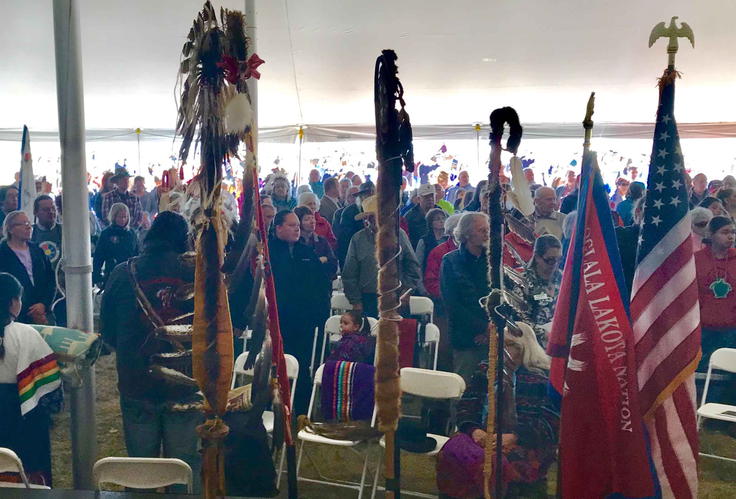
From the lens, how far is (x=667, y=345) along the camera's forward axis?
2734 millimetres

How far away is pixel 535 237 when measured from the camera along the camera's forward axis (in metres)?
5.06

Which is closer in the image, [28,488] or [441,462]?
[28,488]

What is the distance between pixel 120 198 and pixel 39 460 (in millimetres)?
4990

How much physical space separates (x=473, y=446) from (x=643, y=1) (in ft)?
20.0

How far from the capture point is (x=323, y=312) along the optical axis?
17.5 ft

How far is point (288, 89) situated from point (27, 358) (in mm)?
7260

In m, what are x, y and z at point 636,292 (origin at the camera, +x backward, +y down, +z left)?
(-2.86, 0.18, -1.16)

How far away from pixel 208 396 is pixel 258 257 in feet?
1.78

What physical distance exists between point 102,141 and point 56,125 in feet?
2.75

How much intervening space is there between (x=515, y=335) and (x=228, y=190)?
7.24 feet

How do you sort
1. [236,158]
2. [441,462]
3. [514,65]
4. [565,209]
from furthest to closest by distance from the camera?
[514,65]
[565,209]
[441,462]
[236,158]

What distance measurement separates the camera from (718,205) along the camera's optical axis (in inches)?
273

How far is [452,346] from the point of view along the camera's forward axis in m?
4.78

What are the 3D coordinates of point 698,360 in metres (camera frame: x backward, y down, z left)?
(-2.73, 0.46, -1.37)

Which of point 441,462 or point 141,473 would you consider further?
point 441,462

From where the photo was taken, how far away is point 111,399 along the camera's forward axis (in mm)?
6163

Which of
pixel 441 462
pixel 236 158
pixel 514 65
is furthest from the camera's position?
pixel 514 65

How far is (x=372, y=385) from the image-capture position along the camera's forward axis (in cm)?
417

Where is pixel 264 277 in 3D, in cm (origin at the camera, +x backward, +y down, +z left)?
(-251, 11, 39)

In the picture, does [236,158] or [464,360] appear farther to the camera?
[464,360]

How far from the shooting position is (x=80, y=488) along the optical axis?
3.83 meters

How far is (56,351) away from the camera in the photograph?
11.7 feet
